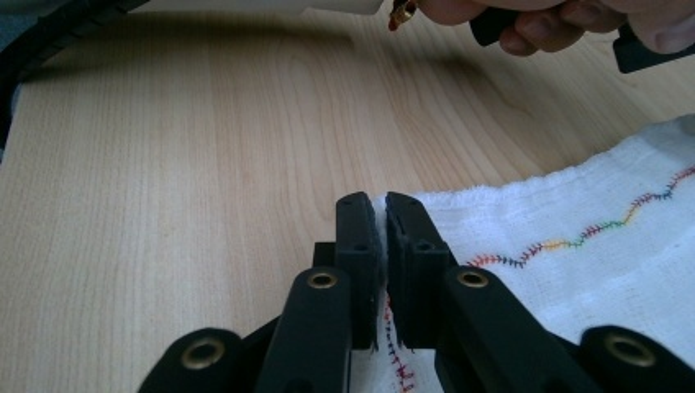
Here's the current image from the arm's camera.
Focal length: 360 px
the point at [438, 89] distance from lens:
20.9 cm.
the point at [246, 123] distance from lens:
17.4 cm.
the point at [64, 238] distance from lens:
13.3 cm.
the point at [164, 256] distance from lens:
13.6 cm.
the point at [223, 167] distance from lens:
15.9 cm.
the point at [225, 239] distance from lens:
14.3 cm.
